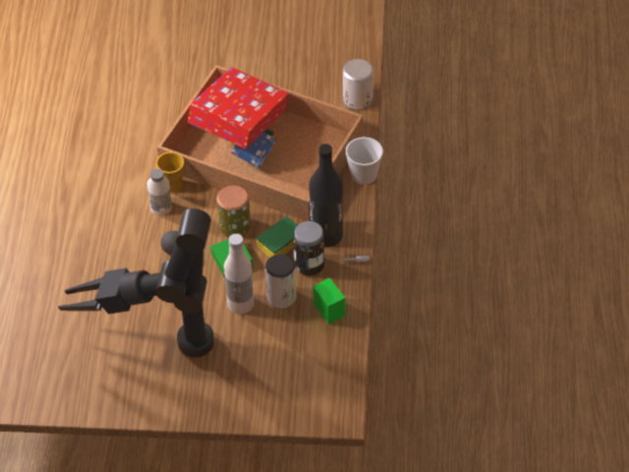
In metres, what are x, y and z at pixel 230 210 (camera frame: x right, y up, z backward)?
(-0.192, 0.057, -4.156)

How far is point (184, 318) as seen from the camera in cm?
394.8

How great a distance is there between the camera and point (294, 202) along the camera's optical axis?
4.232 metres

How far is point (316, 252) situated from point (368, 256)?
0.147m

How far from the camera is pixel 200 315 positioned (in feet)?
12.926

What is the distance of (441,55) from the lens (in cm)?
572.0

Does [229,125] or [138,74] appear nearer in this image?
[229,125]

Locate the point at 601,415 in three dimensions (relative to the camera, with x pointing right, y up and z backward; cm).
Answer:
(77.0, -48.0, -486.7)

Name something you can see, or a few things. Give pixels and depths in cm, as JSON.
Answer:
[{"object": "can", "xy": [234, 210], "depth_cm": 415.6}, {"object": "jar", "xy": [309, 248], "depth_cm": 408.2}]

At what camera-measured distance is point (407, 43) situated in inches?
226.56

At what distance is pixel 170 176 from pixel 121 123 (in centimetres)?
28.0

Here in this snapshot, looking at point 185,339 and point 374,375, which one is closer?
point 185,339

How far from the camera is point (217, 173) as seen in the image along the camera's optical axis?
14.063ft

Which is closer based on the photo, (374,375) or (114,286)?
(114,286)

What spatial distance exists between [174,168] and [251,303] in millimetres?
436

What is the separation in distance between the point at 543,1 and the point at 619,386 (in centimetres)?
150.2

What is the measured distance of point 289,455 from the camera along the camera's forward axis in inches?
188.99

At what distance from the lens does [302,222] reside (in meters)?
4.107
